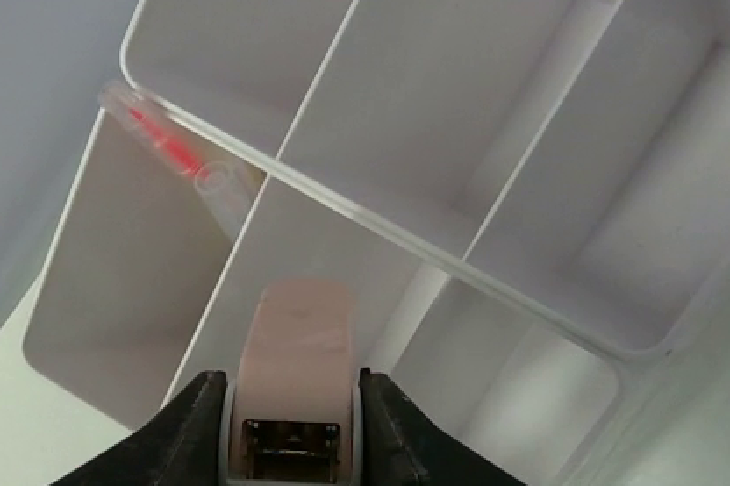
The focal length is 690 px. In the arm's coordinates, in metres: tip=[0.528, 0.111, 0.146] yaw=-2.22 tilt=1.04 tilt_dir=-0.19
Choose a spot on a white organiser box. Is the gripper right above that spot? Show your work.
White organiser box: at (532, 104)
Spot straight below the gripper: (440, 368)
Gap right in the picture ≈ 0.007 m
Gap up in the picture ≈ 0.093 m
Picture right, in the arm's axes = (cos(yaw), sin(yaw)) = (cos(-2.22), sin(-2.22)) = (-0.605, -0.797)
Picture up, in the arm's axes = (-sin(yaw), cos(yaw)) = (0.797, -0.605)
Move = gap right × picture right + gap up × picture up = 0.007 × (-0.605, -0.797) + 0.093 × (0.797, -0.605) = (0.070, -0.062) m
New position = tip + move = (0.528, 0.111) + (0.070, -0.062) = (0.598, 0.049) m
Distance to move = √(0.070² + (-0.062)²) = 0.094 m
Lined up (within 0.02 m)? 0.094 ≥ 0.02, so no
